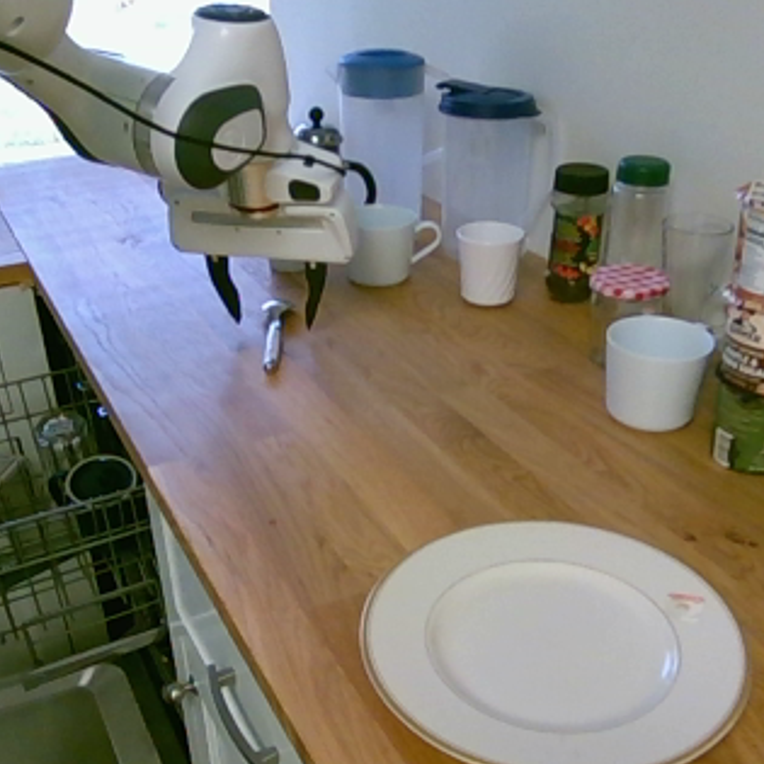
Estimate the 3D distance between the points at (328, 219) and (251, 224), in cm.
8.6
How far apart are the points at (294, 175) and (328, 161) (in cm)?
4.9
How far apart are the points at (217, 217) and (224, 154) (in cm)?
16.6
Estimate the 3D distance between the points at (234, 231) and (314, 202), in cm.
10.7
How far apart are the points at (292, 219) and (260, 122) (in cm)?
13.7
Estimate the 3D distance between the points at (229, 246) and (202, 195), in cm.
6.2
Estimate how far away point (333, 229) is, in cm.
97.4
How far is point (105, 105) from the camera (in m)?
0.83
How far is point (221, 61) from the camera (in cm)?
81.9
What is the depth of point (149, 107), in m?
0.81
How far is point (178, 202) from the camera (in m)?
0.98
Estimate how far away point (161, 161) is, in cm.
82.0
